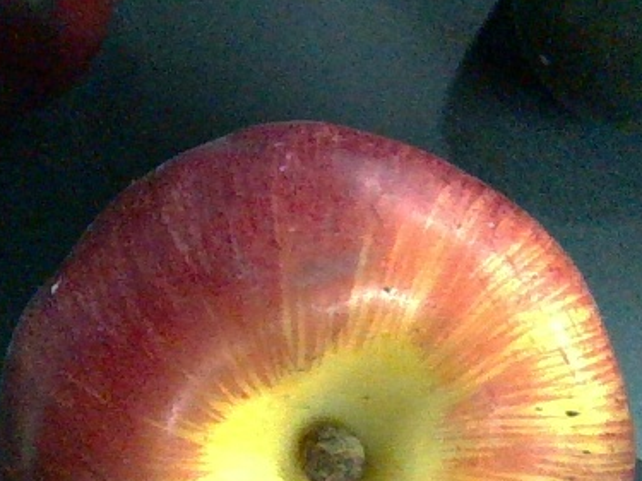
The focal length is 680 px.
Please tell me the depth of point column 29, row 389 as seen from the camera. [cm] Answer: 6.6 centimetres
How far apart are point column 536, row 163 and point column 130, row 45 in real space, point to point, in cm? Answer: 8.5 centimetres
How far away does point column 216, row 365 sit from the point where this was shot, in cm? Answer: 6.3 centimetres
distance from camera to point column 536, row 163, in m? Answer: 0.142 metres
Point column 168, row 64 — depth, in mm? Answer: 137 millimetres
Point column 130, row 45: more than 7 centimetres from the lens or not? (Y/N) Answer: Y
